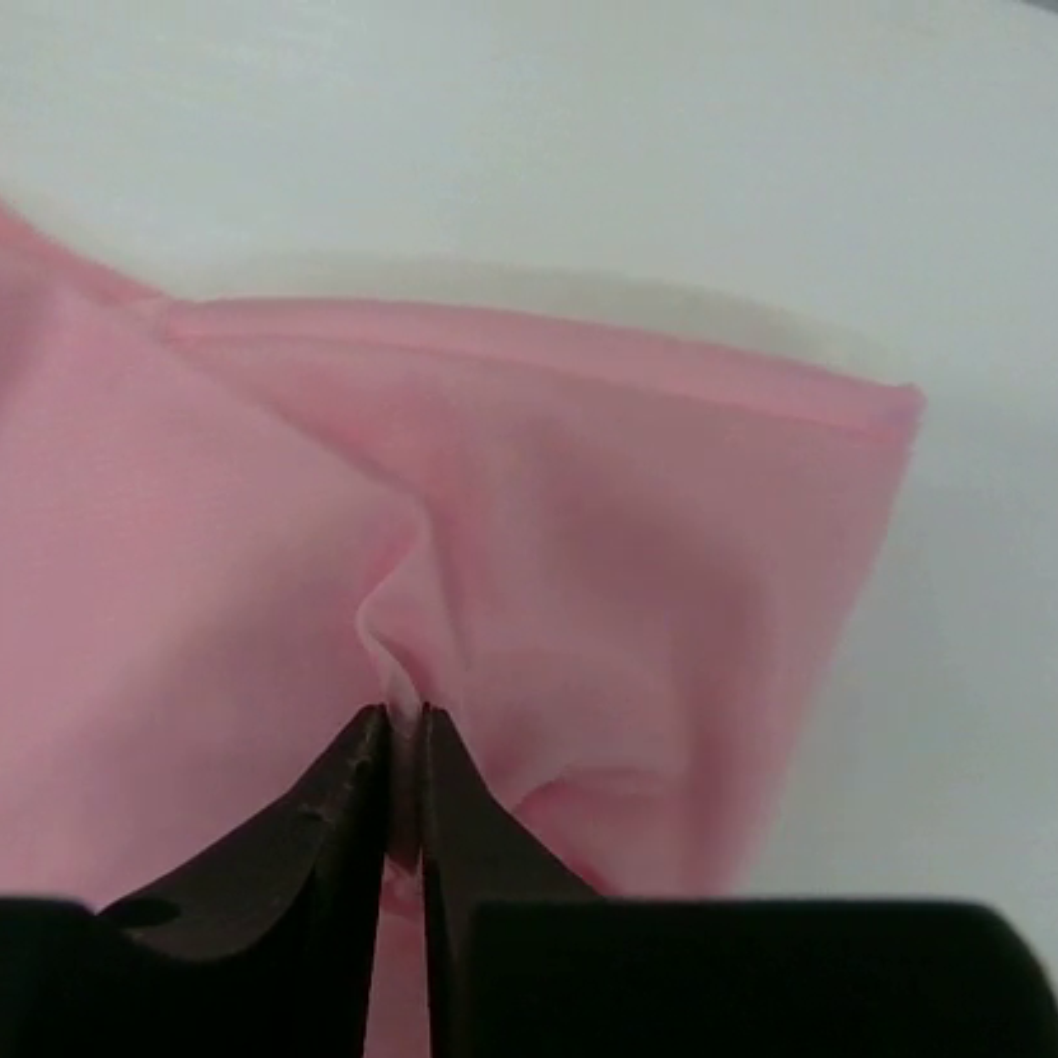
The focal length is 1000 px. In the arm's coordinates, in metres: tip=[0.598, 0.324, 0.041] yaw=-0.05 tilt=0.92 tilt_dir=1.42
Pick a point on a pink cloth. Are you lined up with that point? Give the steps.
Pink cloth: pixel (403, 670)
Going straight down, the gripper lands at: (396, 724)
Offset right in the image ≈ 0.002 m
Offset up in the image ≈ 0.009 m
Image right, in the arm's axes = (cos(yaw), sin(yaw)) = (cos(-0.05), sin(-0.05)) = (0.999, -0.050)
Image up, in the arm's axes = (-sin(yaw), cos(yaw)) = (0.050, 0.999)
Move = offset right * image right + offset up * image up = 0.002 * (0.999, -0.050) + 0.009 * (0.050, 0.999) = (0.002, 0.009) m
Target = tip + move = (0.598, 0.324) + (0.002, 0.009) = (0.600, 0.333) m
Length of the move = sqrt(0.002^2 + 0.009^2) = 0.009 m
Lined up (within 0.02 m)? 0.009 < 0.02, so yes
